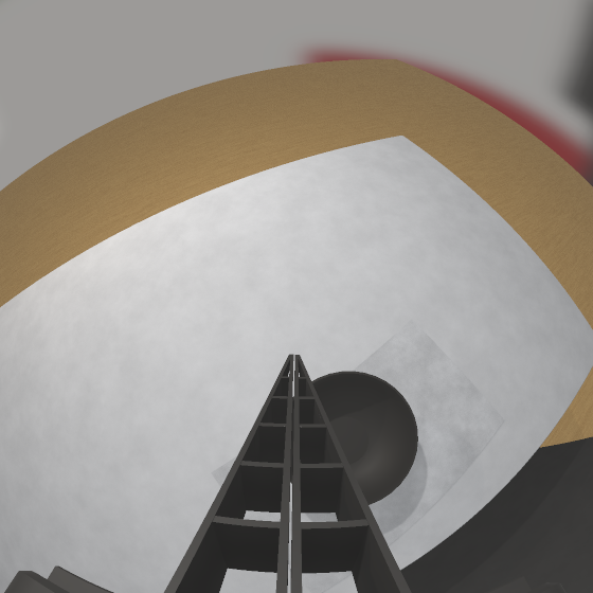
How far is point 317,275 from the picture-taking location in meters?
0.534

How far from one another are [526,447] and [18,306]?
1.182 m

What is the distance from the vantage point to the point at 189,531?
1.028ft

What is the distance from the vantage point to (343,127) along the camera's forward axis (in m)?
2.370

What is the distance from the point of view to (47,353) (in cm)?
45.8

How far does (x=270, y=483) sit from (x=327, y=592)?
0.436 meters

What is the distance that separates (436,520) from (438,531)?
0.065 feet

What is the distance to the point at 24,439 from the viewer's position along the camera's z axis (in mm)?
357

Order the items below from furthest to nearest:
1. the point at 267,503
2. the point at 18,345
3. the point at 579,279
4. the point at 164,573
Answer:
the point at 579,279, the point at 18,345, the point at 164,573, the point at 267,503

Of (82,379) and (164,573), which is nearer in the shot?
(164,573)

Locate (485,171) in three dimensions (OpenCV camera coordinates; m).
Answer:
(1.719, -1.141, 2.077)

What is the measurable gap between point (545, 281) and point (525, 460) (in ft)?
1.379

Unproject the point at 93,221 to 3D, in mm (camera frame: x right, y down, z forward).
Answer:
(-1608, -592, 1858)

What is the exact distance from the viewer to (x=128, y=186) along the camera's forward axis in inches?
80.59

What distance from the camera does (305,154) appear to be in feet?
6.969

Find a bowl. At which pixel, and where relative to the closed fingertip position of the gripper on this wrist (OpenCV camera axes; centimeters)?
[369,429], offset (10.8, 16.4, 24.1)

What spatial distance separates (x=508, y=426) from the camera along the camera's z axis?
0.371 m
